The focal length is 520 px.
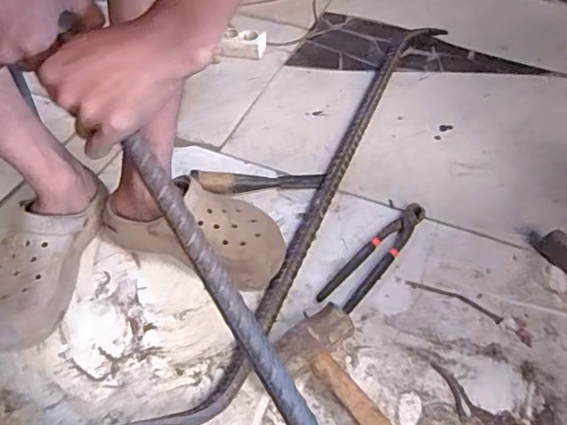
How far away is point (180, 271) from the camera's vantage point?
75.0cm

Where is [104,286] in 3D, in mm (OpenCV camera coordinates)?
(-253, 103, 729)

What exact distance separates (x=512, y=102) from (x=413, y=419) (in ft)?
2.257

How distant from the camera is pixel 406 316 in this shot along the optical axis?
2.354 feet

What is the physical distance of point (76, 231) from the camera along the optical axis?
706 mm

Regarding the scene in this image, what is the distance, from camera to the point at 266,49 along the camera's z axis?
1125mm

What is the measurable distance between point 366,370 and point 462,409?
4.53 inches

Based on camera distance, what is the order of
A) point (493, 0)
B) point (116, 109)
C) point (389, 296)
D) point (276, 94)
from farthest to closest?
point (493, 0), point (276, 94), point (389, 296), point (116, 109)

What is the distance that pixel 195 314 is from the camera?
0.708 m

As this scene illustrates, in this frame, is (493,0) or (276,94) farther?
(493,0)

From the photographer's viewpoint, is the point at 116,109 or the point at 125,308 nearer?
the point at 116,109

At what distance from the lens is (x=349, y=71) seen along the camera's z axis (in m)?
1.077

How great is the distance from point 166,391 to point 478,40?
102.7cm

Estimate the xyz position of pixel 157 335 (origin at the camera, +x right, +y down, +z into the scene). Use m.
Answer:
(-0.166, 0.159, 0.686)

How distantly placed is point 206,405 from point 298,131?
20.64 inches

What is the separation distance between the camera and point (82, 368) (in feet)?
2.150

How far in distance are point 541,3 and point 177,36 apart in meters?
1.284

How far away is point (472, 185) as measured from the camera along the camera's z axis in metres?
0.882

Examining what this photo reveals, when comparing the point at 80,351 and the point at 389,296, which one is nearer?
the point at 80,351

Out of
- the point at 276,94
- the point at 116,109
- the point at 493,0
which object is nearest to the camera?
the point at 116,109

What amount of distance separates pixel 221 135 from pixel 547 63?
0.730 m

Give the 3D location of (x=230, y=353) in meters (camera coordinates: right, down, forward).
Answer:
(-0.068, 0.176, 0.673)

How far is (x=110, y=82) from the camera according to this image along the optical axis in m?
0.345
